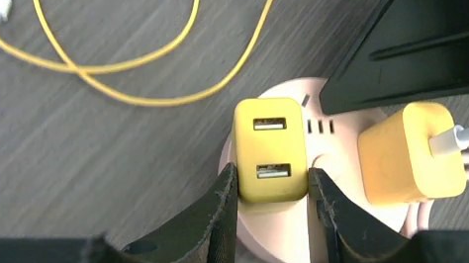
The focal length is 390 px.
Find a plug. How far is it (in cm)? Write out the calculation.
Location: (270, 145)
Endpoints: (266, 97), (272, 202)
Size in pixels = sqrt((272 - 266)^2 + (202 - 97)^2) = 105 px
Real size: about 3.7 cm
Distance = focal length * real size / size in pixels = 390 * 3.7 / 105 = 13.7 cm
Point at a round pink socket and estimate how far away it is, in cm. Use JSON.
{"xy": [270, 232], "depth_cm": 18.7}
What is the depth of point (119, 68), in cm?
22.6
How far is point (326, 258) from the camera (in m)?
0.094
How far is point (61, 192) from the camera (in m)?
0.207
